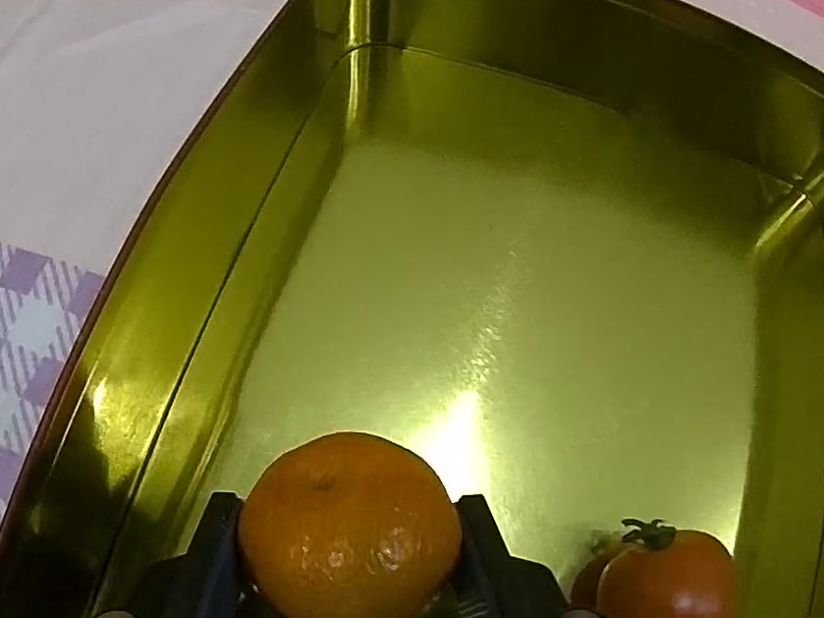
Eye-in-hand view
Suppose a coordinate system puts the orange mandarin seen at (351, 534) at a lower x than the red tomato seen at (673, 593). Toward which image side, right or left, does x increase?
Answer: right
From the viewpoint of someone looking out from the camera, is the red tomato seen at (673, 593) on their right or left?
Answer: right
